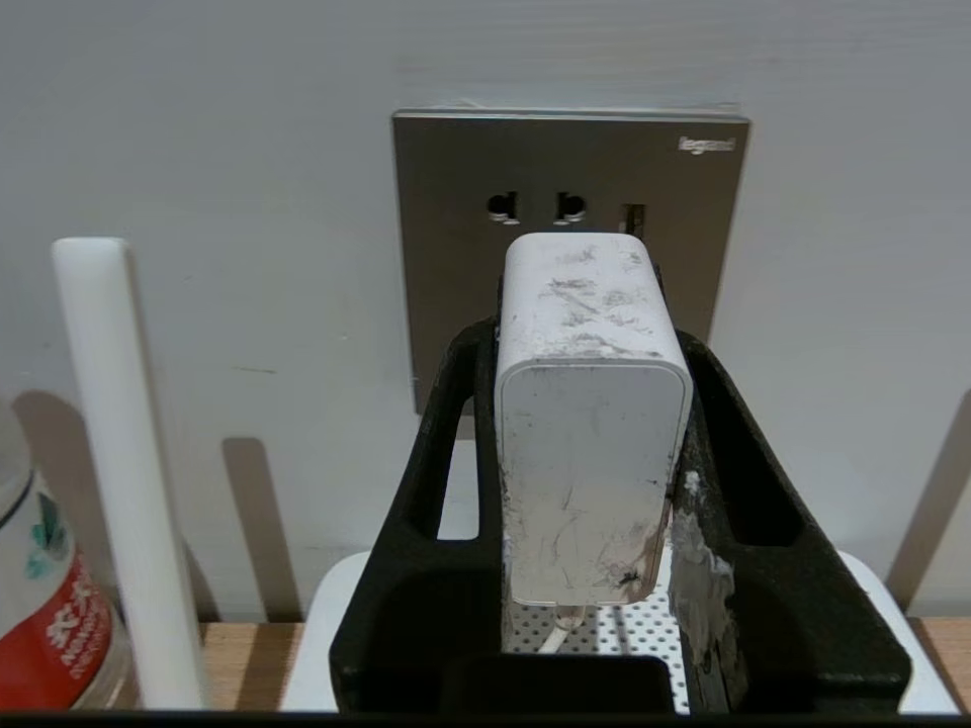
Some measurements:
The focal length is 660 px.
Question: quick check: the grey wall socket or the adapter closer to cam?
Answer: The adapter.

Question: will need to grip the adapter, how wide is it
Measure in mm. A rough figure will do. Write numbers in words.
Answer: Twenty-nine millimetres.

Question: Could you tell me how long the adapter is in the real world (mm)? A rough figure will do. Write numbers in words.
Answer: Sixty-nine millimetres.

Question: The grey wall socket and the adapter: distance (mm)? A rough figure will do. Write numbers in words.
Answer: Ninety millimetres.

